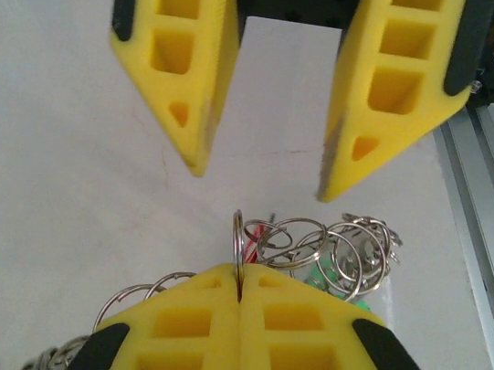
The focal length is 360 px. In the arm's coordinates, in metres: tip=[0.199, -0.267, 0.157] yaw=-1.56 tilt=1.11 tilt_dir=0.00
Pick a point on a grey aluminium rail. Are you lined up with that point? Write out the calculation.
Grey aluminium rail: pixel (491, 169)
Where the gripper would land, going straight down: (241, 364)
Gap right in the picture ≈ 0.209 m
Gap up in the picture ≈ 0.138 m
Picture right, in the arm's axes = (cos(yaw), sin(yaw)) = (cos(-1.56), sin(-1.56)) = (0.011, -1.000)
Picture up, in the arm's axes = (-sin(yaw), cos(yaw)) = (1.000, 0.011)
Move = gap right × picture right + gap up × picture up = 0.209 × (0.011, -1.000) + 0.138 × (1.000, 0.011) = (0.140, -0.207) m
Target = tip + move = (0.199, -0.267) + (0.140, -0.207) = (0.339, -0.474) m
Length of the move = √(0.140² + (-0.207)²) = 0.250 m
Lined up (within 0.02 m)? 0.250 ≥ 0.02, so no
